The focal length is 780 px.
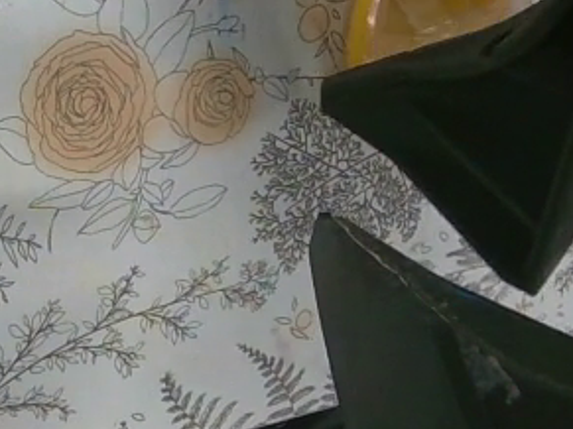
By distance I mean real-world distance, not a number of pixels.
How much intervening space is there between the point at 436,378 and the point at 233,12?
15.2 cm

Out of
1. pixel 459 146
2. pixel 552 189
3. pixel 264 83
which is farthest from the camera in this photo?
pixel 264 83

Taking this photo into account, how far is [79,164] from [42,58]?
3.1cm

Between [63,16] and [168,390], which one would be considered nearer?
[63,16]

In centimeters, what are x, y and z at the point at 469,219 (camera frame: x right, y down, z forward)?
(4.5, 0.1, 20.9)

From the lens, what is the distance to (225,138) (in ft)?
0.76

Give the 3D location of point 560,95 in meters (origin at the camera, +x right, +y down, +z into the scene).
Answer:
(0.055, -0.025, 0.170)

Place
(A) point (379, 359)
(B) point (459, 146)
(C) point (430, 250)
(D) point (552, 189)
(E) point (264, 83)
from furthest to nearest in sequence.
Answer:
(C) point (430, 250) → (E) point (264, 83) → (B) point (459, 146) → (D) point (552, 189) → (A) point (379, 359)

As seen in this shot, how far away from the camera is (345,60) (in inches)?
10.04

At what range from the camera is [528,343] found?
9.3cm

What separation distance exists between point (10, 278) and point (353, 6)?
5.37 inches

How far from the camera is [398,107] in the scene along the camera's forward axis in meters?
0.21

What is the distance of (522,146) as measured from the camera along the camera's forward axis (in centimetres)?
18.7

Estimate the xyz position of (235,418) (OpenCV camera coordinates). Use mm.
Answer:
(-18, 68, 270)

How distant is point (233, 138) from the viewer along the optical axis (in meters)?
0.23

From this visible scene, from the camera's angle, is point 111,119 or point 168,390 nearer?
point 111,119

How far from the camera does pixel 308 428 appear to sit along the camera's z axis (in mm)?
301

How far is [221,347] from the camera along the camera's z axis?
0.26 m

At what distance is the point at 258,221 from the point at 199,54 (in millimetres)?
60

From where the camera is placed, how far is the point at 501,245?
20.3cm

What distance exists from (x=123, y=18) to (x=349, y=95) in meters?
0.07

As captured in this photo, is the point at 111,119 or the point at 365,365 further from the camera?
the point at 111,119
